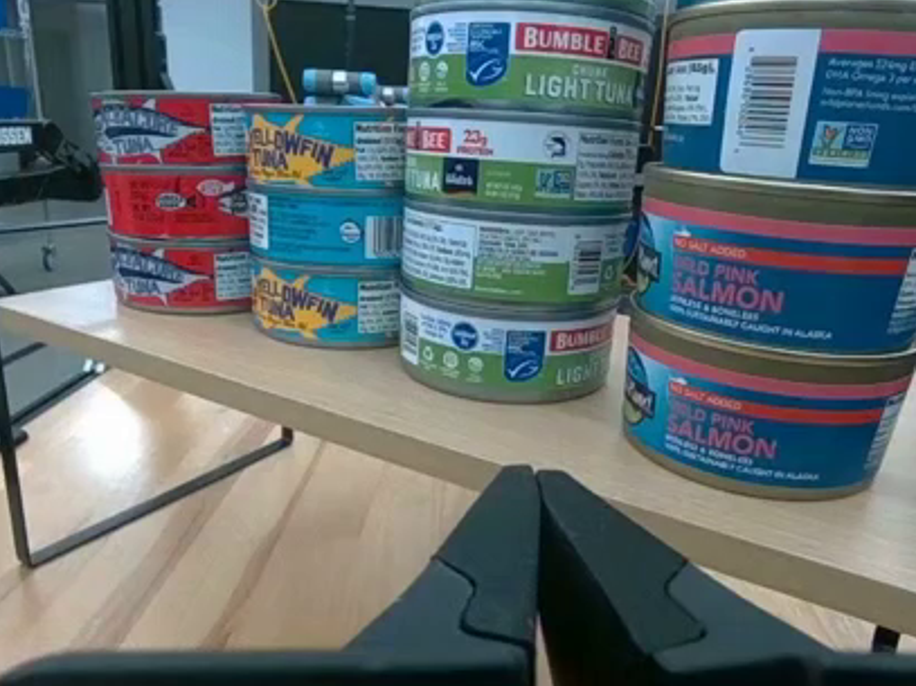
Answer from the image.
(1) What's your best estimate of how long the green-labelled tin at (518, 259) is?
1: 8 cm 2: 17 cm
Solution: 1
(2) Do you know how wide the green-labelled tin at (518, 259) is? No need to be exact.
Solution: 3 cm
(3) Is it the top tin at (322, 147) or the green-labelled tin at (518, 259) that's farther from the camera?
1: the top tin 2: the green-labelled tin
Solution: 1
